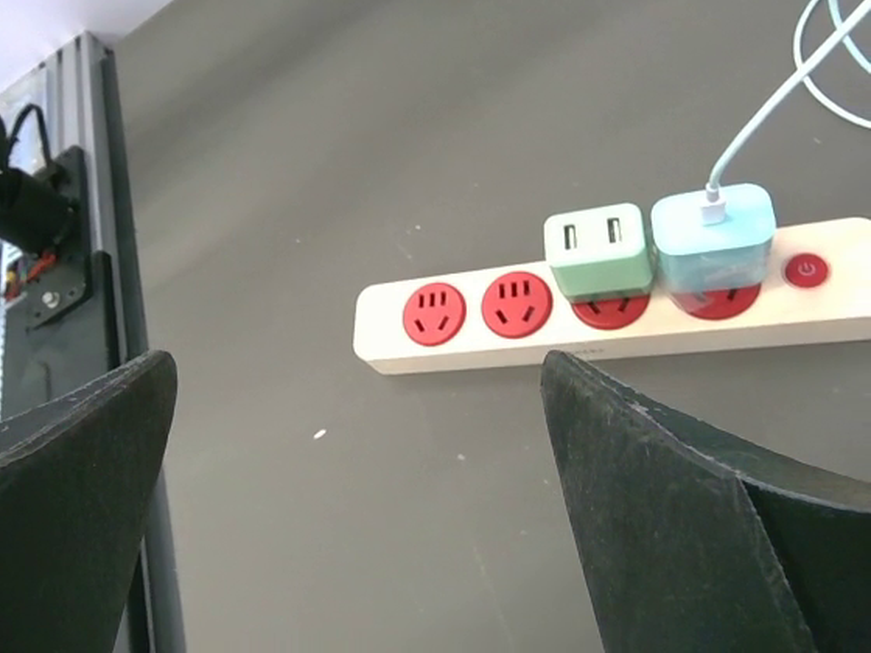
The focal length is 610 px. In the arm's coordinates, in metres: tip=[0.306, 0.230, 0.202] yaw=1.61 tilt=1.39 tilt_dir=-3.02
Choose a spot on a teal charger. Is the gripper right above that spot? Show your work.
Teal charger: pixel (703, 257)
Going straight down, the gripper lands at: (521, 491)
Error right in the image ≈ 0.097 m
Error up in the image ≈ 0.071 m
Image right, in the arm's axes = (cos(yaw), sin(yaw)) = (cos(1.61), sin(1.61)) = (-0.039, 0.999)
Image up, in the arm's axes = (-sin(yaw), cos(yaw)) = (-0.999, -0.039)
Move = error right × image right + error up × image up = 0.097 × (-0.039, 0.999) + 0.071 × (-0.999, -0.039) = (-0.075, 0.094) m
Target = tip + move = (0.306, 0.230) + (-0.075, 0.094) = (0.231, 0.324) m
Length of the move = √((-0.075)² + 0.094²) = 0.120 m
Lined up (within 0.02 m)? 0.120 ≥ 0.02, so no
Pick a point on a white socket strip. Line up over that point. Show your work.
White socket strip: pixel (789, 314)
Going straight down, the gripper lands at: (521, 491)
Error right in the image ≈ 0.127 m
Error up in the image ≈ 0.057 m
Image right, in the arm's axes = (cos(yaw), sin(yaw)) = (cos(1.61), sin(1.61)) = (-0.039, 0.999)
Image up, in the arm's axes = (-sin(yaw), cos(yaw)) = (-0.999, -0.039)
Move = error right × image right + error up × image up = 0.127 × (-0.039, 0.999) + 0.057 × (-0.999, -0.039) = (-0.062, 0.125) m
Target = tip + move = (0.306, 0.230) + (-0.062, 0.125) = (0.244, 0.355) m
Length of the move = √((-0.062)² + 0.125²) = 0.140 m
Lined up to begin with (within 0.02 m)? 0.140 ≥ 0.02, so no
